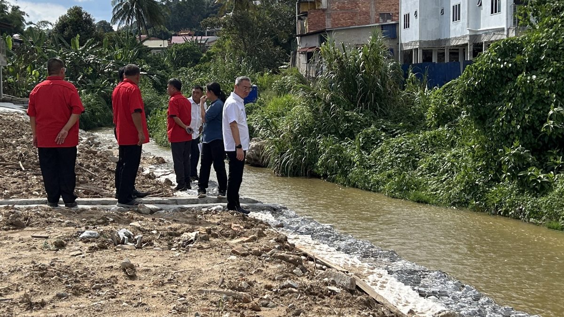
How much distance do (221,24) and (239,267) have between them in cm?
4265

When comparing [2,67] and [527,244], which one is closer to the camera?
[527,244]

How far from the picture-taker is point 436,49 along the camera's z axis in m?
32.0

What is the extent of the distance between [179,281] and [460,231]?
227 inches

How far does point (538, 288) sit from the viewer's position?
6.93 metres

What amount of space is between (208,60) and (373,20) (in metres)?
13.4

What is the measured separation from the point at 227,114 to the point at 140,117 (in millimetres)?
1137

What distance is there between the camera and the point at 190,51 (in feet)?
168

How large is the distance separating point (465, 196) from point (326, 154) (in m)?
4.35

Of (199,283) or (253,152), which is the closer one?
(199,283)

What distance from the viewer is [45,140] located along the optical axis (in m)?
7.78

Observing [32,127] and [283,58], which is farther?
[283,58]

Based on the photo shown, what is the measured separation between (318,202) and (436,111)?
393 cm

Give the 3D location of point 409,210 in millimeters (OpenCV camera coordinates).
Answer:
(2345, 950, 11477)

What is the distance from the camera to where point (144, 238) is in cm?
668

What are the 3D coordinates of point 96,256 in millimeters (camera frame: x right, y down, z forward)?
(-1761, 928, 5930)

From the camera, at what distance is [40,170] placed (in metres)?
11.4

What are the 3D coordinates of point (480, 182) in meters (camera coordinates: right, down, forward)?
(3.64, 0.44, 11.48)

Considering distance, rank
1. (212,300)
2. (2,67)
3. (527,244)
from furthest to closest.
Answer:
(2,67) → (527,244) → (212,300)

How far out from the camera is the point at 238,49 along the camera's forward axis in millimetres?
45719

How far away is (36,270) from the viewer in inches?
208

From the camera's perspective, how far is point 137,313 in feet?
14.8

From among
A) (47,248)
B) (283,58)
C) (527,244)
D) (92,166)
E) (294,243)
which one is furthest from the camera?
(283,58)
